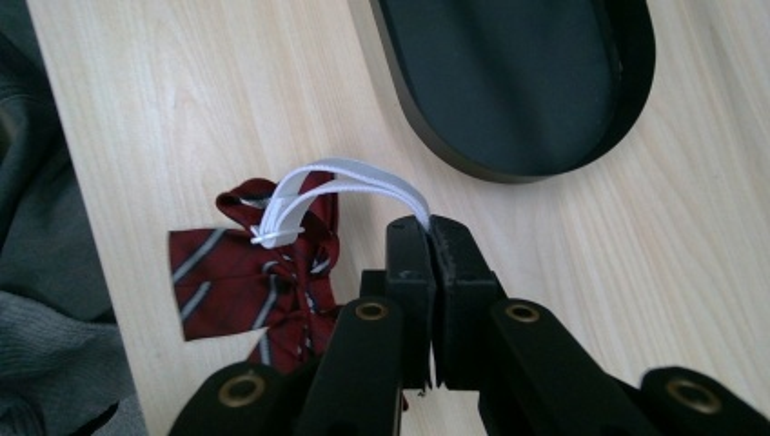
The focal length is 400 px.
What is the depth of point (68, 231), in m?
0.310
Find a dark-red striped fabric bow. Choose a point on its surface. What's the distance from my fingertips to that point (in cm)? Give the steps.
Where the fingertips would meet: at (415, 240), depth ≈ 11.2 cm
Dark-red striped fabric bow: at (249, 286), depth ≈ 22.6 cm
Ahead = object depth − fingertip depth = 22.6 − 11.2 = 11.4 cm
Right of the fingertips ≈ -8.6 cm
Down from the fingertips ≈ 3.3 cm
Total distance = √(ahead² + right² + down²) = √(11.4² + (-8.6)² + 3.3²) = 14.7 cm
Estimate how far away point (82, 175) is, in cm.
22.6
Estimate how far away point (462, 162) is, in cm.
23.1
